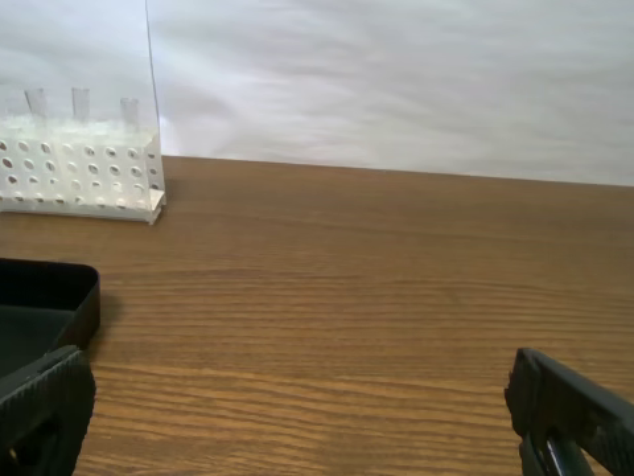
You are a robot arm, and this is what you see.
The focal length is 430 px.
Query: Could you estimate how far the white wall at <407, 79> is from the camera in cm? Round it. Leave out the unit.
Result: 56
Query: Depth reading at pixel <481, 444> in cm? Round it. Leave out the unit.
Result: 27
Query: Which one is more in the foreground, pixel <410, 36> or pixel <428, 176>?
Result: pixel <410, 36>
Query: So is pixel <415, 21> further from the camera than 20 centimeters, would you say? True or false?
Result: True
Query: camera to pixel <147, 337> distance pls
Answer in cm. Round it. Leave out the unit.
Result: 32
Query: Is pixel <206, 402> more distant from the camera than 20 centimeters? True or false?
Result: True
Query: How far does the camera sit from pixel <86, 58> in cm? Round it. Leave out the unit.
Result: 54
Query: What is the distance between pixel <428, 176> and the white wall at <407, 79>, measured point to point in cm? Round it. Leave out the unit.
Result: 14
